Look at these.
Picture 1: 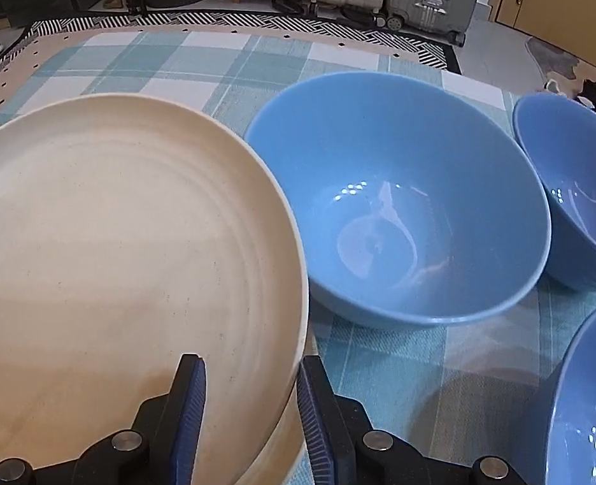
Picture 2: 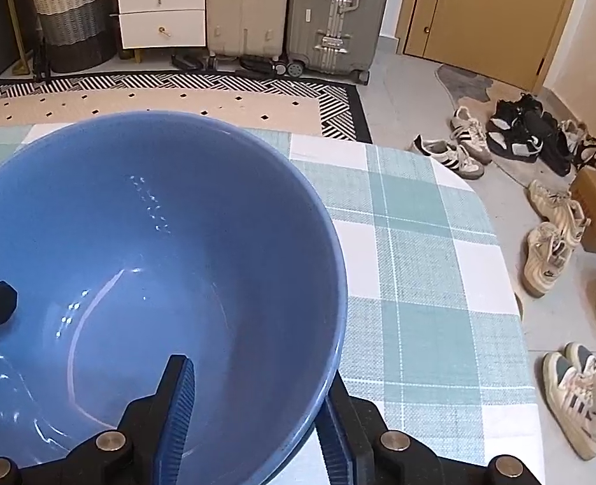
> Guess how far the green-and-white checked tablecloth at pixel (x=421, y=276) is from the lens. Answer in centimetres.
Around 33.1 cm.
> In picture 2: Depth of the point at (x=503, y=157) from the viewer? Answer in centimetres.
Around 143.6 cm.
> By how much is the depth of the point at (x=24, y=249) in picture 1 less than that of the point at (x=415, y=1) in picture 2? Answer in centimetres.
164.7 cm.
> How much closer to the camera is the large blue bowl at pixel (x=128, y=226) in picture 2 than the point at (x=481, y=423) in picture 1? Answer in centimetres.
3.6 cm.
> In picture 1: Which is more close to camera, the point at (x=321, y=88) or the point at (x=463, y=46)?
The point at (x=321, y=88).
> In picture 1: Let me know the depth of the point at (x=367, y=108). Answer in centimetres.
Around 26.6 cm.
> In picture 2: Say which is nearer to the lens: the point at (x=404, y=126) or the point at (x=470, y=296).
The point at (x=470, y=296).
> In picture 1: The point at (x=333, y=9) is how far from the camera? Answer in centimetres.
Around 154.4 cm.
